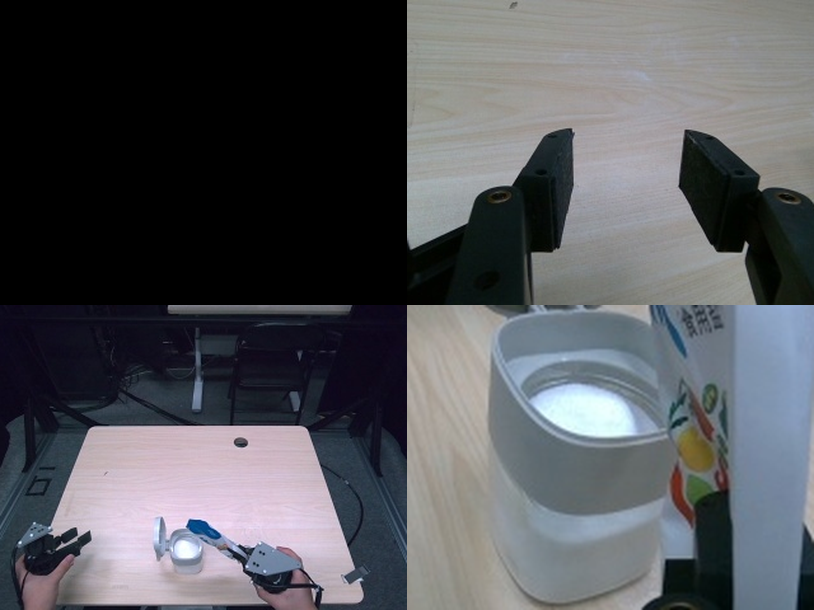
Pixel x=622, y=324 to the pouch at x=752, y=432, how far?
6.6 in
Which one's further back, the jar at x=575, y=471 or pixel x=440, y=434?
pixel x=440, y=434
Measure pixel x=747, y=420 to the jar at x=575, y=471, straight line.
4.3 in
